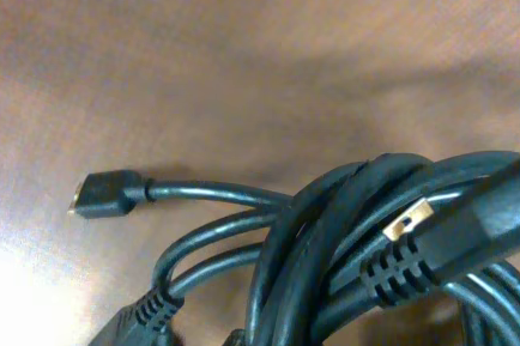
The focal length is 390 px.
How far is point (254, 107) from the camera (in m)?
0.15
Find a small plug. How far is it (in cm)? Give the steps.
Pixel: (109, 194)
Opposite edges: (74, 197), (145, 191)
Apparent span = √((145 - 74)² + (197 - 191)²) = 71 px
Actual span ≈ 2.6 cm
Depth = focal length · actual span / apparent span = 390 · 2.6 / 71 = 14.3 cm
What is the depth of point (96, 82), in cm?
15.1
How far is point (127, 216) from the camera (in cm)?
14.6
